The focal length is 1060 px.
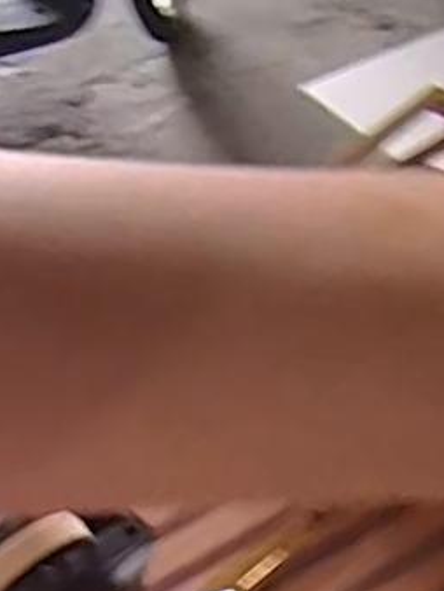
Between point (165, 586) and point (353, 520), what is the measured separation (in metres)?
0.173

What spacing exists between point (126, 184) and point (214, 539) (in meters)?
0.715

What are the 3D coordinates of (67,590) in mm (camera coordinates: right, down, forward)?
(-106, 203, 714)

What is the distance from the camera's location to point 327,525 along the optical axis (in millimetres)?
869

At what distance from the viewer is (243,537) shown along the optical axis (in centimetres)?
84.6

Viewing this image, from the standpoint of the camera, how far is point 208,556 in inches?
32.60

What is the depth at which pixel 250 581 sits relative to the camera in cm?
82.7

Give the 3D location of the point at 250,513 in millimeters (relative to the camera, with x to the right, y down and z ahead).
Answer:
(24, 178, 863)

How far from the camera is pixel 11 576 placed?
677mm

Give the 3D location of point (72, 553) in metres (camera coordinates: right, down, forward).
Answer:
(-0.100, 0.174, 0.701)

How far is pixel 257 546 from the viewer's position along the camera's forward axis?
0.845m

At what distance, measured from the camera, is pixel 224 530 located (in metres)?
0.849

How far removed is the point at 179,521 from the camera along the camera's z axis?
2.761ft

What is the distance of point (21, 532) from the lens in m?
0.672
